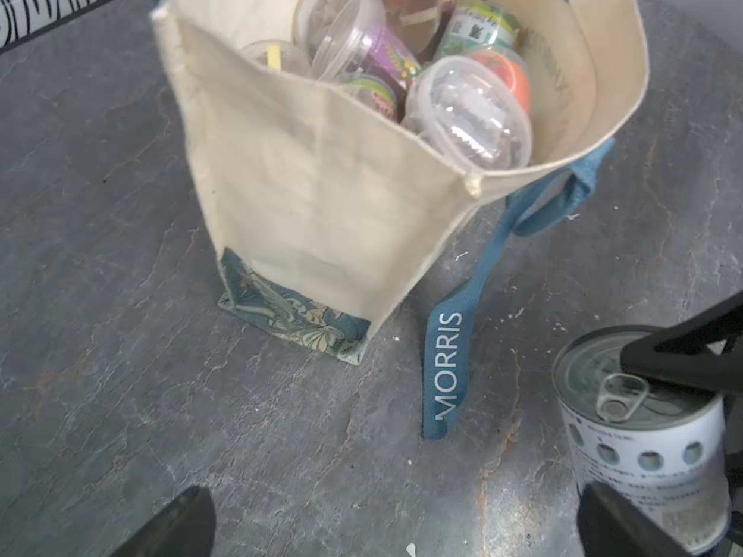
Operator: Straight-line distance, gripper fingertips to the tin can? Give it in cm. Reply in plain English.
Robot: Straight-line range from the fingertips to the tin can: 13.9 centimeters.
